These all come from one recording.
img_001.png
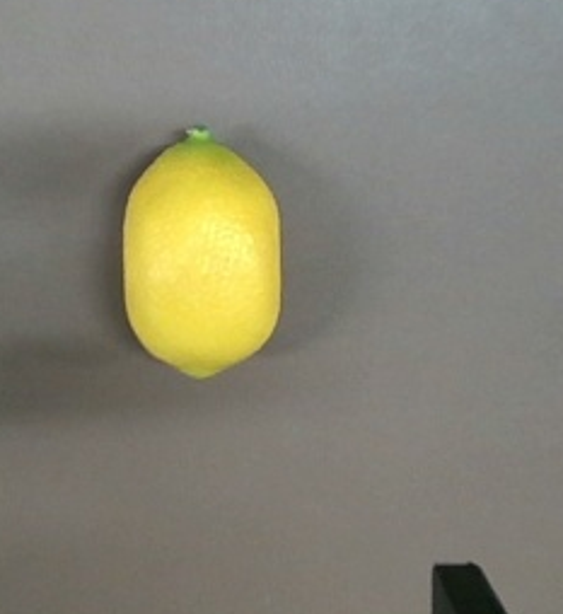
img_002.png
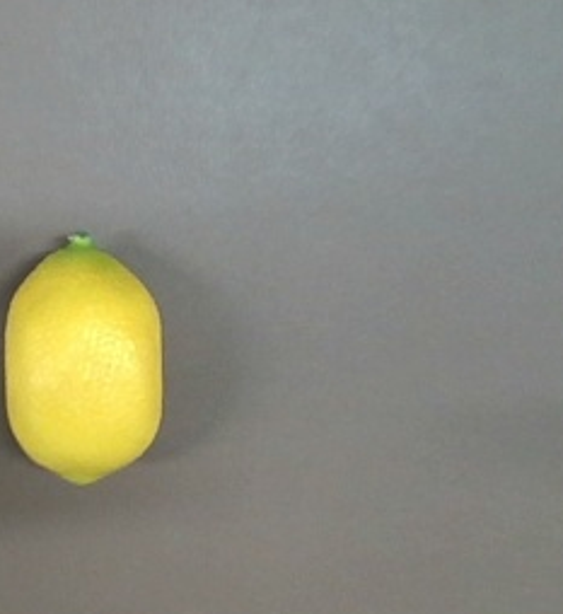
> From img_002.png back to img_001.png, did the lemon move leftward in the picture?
no
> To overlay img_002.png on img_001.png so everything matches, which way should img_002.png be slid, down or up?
up
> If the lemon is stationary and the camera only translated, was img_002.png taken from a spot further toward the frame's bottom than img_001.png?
no
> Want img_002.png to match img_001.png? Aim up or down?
down
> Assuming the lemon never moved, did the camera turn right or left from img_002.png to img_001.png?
left
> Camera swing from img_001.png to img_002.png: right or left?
right
